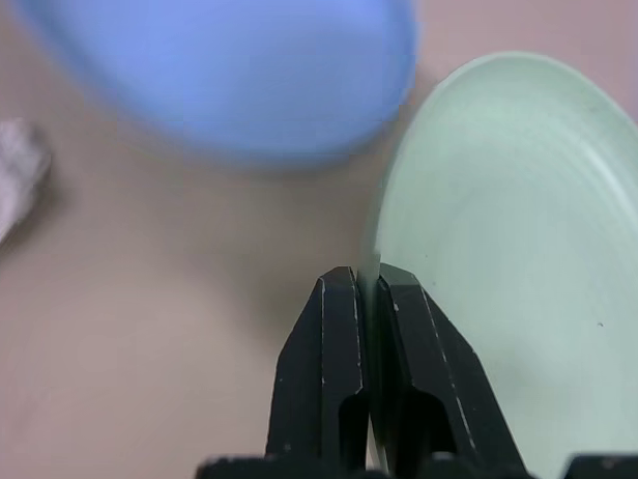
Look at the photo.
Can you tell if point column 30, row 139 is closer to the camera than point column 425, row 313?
no
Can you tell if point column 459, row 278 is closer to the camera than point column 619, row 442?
yes
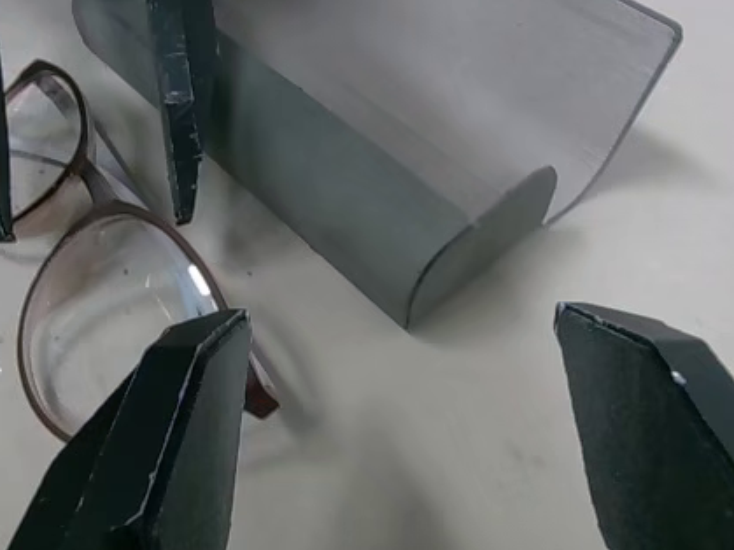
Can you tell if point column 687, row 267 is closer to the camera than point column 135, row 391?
no
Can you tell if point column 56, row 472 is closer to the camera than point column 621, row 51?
yes
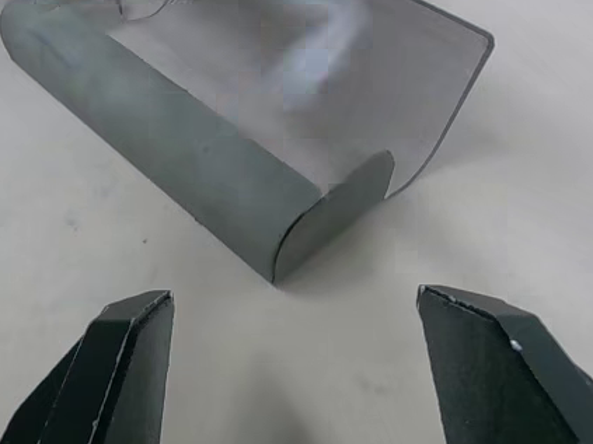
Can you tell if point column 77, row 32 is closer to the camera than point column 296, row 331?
no
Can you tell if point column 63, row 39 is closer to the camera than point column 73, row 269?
no
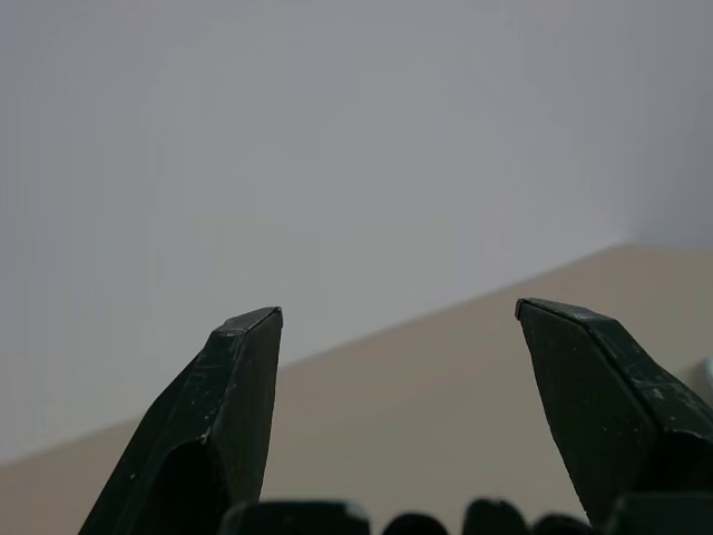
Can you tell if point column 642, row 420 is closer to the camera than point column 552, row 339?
yes
